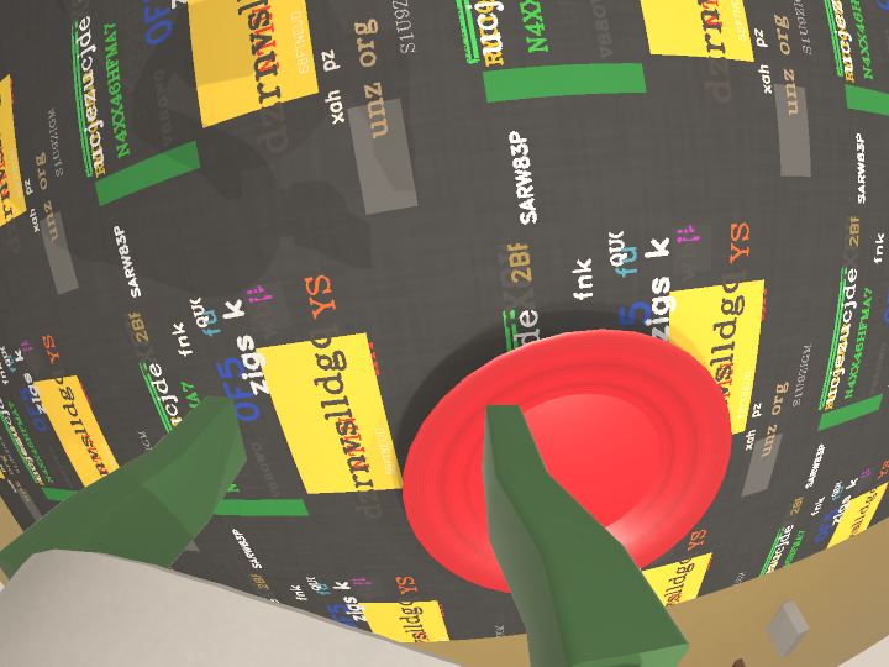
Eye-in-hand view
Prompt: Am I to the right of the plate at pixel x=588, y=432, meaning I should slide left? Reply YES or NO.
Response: NO

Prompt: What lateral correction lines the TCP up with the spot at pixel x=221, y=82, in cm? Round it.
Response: 9 cm left

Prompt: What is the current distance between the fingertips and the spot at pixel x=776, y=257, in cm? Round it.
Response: 25 cm

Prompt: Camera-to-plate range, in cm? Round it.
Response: 25 cm

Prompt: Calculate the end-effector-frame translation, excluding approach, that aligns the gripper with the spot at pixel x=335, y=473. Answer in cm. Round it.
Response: 5 cm left and 11 cm down

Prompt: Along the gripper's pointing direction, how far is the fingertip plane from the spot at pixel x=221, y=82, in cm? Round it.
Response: 13 cm

